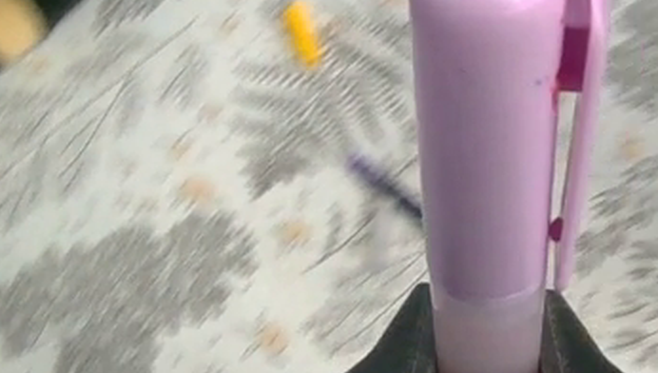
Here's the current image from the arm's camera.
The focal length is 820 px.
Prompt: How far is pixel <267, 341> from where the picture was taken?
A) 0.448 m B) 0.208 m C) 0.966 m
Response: A

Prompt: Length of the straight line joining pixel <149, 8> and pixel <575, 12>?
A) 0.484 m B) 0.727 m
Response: A

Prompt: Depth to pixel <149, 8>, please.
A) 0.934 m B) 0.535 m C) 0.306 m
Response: B

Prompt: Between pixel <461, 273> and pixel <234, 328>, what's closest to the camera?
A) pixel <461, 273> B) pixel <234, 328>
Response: A

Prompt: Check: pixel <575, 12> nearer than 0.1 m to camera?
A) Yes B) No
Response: A

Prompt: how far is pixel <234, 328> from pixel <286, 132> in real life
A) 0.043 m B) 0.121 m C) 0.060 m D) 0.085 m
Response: B

